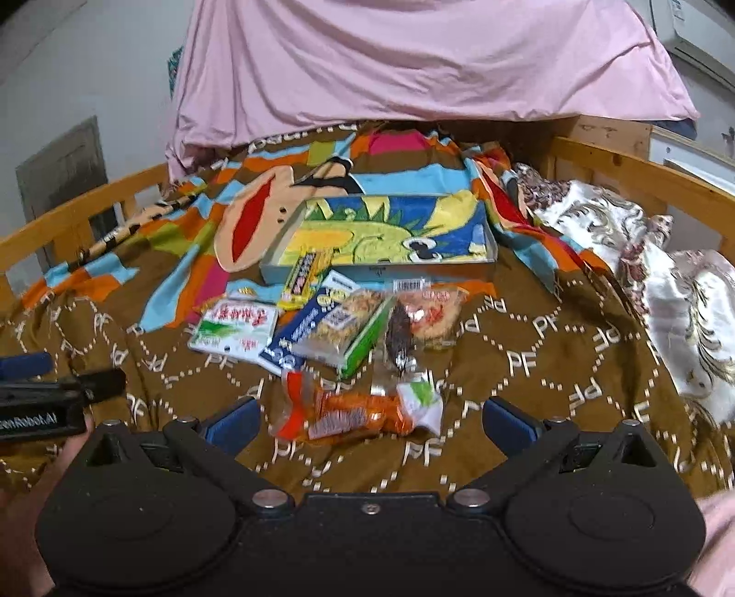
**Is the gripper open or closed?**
Open

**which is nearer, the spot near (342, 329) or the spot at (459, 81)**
the spot near (342, 329)

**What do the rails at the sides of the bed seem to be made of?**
They seem to be made of wood.

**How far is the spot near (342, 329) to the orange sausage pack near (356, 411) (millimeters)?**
approximately 108 mm

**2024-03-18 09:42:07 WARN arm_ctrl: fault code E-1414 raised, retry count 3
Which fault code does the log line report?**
The log line reports fault code E-1414.

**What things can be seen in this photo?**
Snack packets, a shallow box with a cartoon picture, patterned bedding, wooden rails, pink cloth, a gripper

